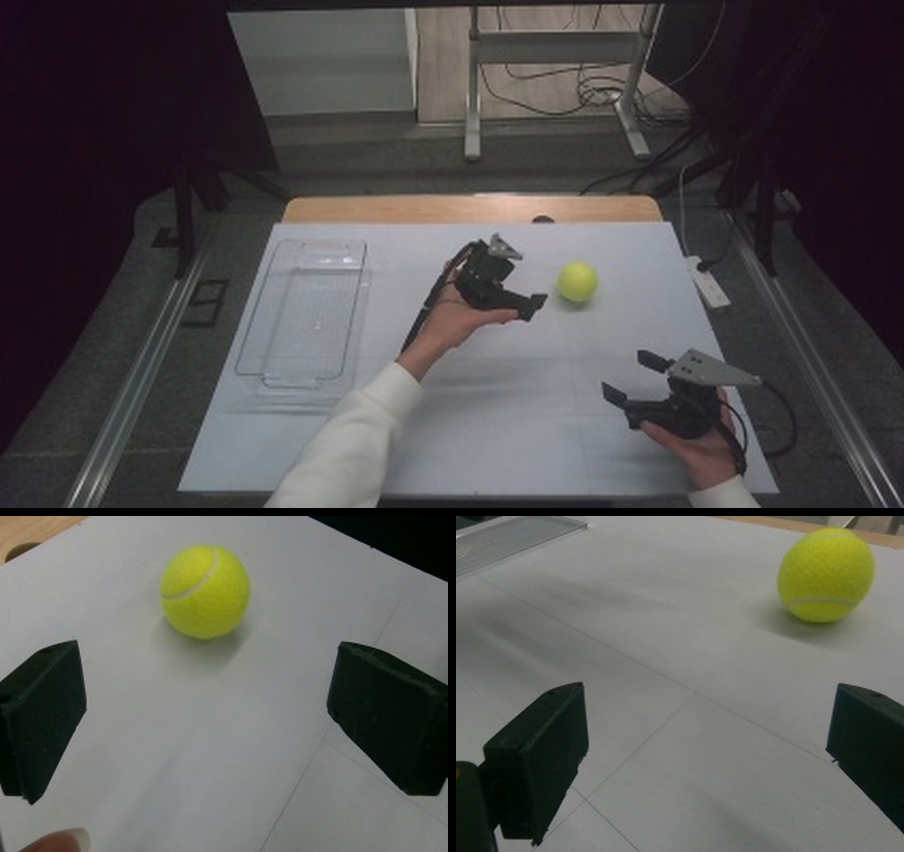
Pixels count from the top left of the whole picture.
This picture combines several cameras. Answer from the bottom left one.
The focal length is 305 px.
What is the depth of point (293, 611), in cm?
27.6
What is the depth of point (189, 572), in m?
0.20
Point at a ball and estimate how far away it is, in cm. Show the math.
Location: (206, 592)
Edge pixels: (205, 546), (205, 638)
Span in pixels = 638 - 546 = 92 px
Real span ≈ 6.2 cm
Depth = focal length * real span / span in pixels = 305 * 6.2 / 92 = 20.6 cm
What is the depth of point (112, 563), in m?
0.28
